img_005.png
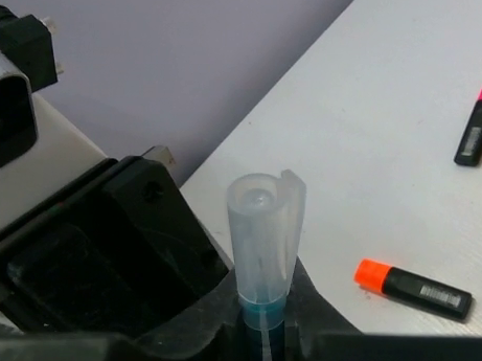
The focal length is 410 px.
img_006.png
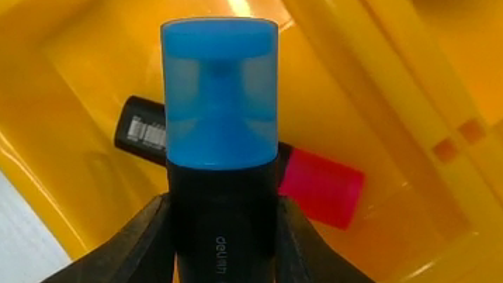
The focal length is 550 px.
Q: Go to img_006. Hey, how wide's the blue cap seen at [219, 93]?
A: The blue cap seen at [219, 93]: about 2.5 cm.
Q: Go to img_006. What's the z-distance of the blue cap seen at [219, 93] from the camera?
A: Estimated at 11.9 cm.
